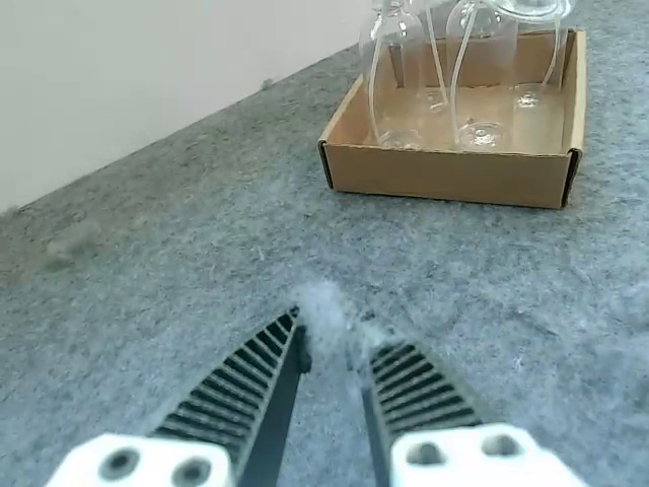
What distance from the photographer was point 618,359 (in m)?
0.202

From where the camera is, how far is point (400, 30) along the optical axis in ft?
0.941

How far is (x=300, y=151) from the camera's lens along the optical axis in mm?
380

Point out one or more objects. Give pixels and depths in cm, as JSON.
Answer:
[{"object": "cardboard box", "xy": [446, 176], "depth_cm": 28.1}]

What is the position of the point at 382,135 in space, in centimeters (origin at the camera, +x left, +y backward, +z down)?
(-4.6, -36.4, -8.5)

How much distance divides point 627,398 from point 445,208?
14.3 cm

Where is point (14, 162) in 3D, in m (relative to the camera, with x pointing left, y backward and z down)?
(0.269, -0.398, -0.069)

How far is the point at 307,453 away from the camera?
0.202 m

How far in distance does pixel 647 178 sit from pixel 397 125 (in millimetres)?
176

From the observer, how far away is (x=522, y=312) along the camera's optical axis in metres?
0.229

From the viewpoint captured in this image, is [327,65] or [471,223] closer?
[471,223]

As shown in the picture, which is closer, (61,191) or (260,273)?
(260,273)

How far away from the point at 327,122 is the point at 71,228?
0.754ft

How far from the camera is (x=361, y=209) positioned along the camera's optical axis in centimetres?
31.1

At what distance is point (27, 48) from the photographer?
364mm

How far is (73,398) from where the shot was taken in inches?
9.88

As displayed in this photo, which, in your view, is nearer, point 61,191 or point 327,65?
point 61,191

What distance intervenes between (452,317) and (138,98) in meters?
0.350
